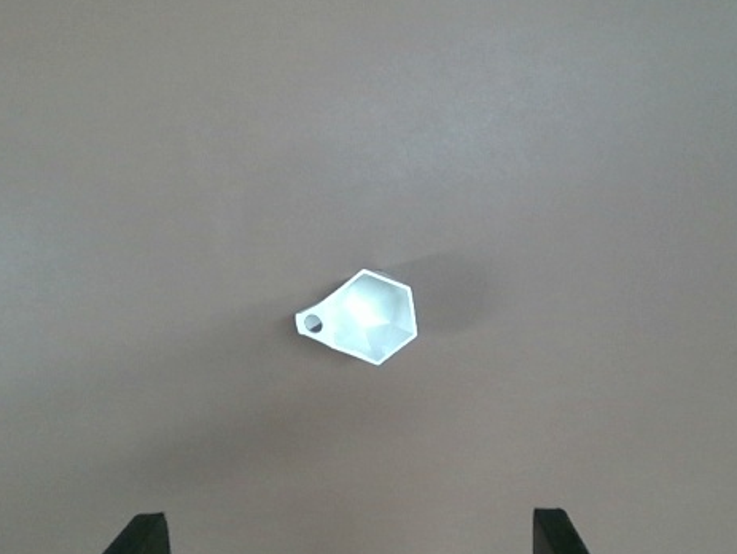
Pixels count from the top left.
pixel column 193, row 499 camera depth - 67.8cm
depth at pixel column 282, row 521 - 67.6cm
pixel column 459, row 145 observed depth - 62.3cm
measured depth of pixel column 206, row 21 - 61.7cm
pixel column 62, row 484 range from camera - 68.1cm
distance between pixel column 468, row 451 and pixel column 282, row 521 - 22.0cm
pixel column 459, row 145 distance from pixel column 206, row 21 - 27.8cm
